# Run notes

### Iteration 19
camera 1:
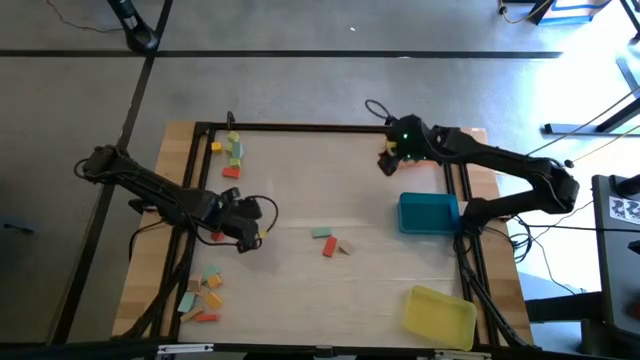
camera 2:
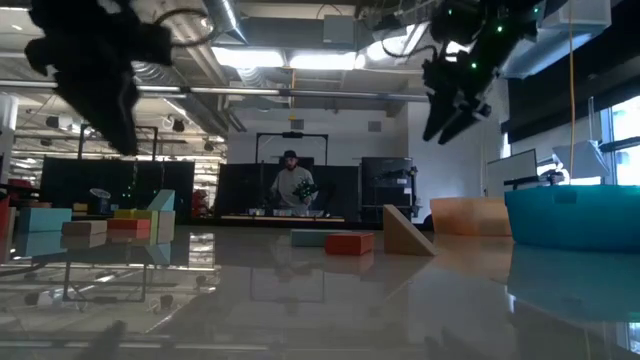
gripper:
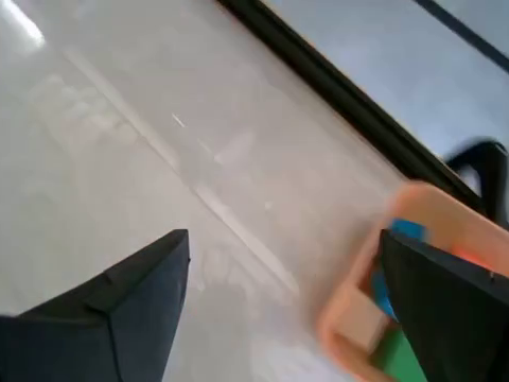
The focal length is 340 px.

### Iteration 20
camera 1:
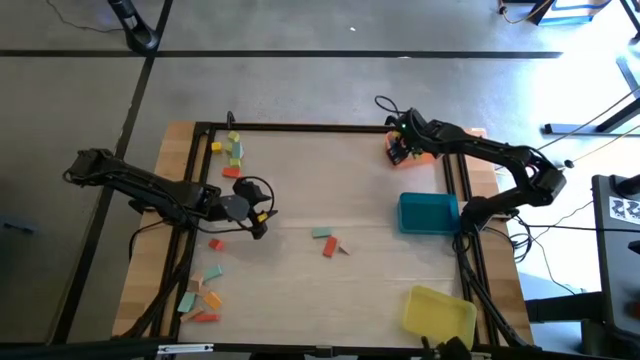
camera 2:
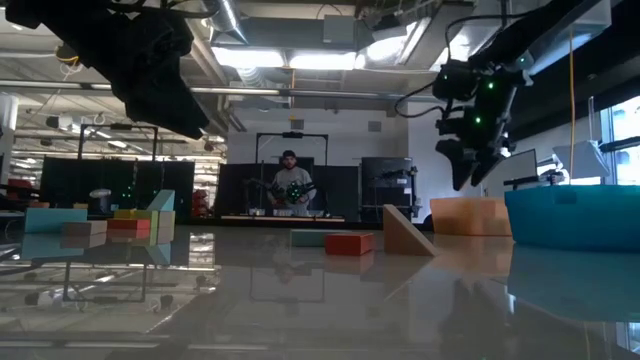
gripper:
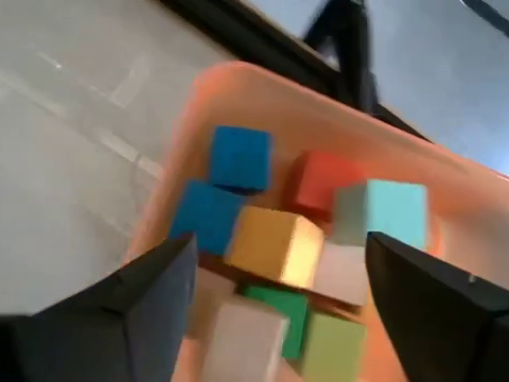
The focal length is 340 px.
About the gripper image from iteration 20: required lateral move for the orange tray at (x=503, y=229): right
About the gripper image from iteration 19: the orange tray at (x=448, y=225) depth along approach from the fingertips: 12.6 cm
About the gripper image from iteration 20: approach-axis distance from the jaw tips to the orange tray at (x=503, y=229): 8.0 cm
